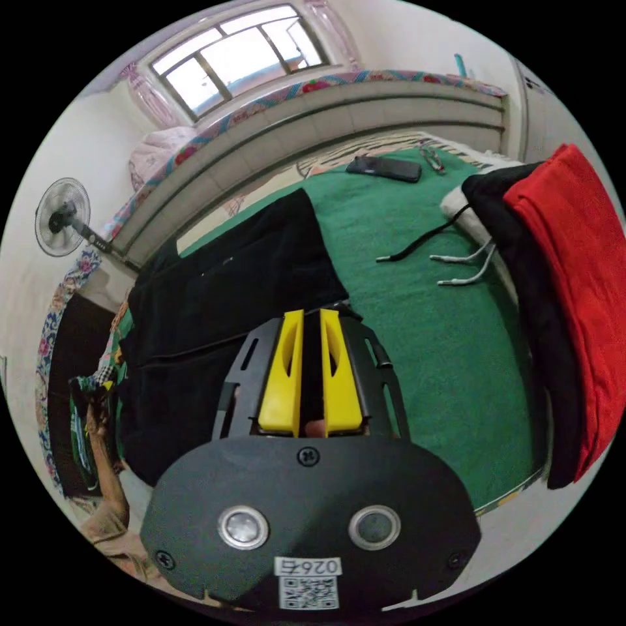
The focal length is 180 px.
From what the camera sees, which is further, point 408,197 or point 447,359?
point 408,197

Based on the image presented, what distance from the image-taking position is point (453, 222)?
0.264 m

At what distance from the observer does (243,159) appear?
3.047 ft

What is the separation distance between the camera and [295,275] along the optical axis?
33.0 cm

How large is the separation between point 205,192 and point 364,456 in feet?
5.409

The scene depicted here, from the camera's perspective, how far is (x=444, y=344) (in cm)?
22.1

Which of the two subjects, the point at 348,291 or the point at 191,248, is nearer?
the point at 348,291

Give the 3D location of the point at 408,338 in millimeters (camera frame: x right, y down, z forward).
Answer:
(136, 30, 243)

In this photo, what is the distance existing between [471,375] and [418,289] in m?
0.153

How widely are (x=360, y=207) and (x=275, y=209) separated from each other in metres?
0.208

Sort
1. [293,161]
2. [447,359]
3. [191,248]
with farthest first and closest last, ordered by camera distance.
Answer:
[293,161] > [191,248] > [447,359]

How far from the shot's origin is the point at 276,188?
1.951 feet

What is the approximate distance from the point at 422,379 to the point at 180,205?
5.797 ft

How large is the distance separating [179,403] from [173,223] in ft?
5.178

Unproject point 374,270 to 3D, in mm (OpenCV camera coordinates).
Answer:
(105, -83, 304)

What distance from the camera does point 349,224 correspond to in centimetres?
36.7

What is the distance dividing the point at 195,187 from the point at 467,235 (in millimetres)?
1615

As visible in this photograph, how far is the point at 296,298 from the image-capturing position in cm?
31.4

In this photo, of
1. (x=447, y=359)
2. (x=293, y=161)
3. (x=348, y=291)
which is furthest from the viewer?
(x=293, y=161)

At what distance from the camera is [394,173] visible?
15.03 inches

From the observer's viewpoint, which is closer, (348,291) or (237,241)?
(348,291)

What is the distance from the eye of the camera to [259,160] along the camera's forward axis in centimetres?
96.3

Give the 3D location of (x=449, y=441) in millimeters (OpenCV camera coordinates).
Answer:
(178, 163, 168)
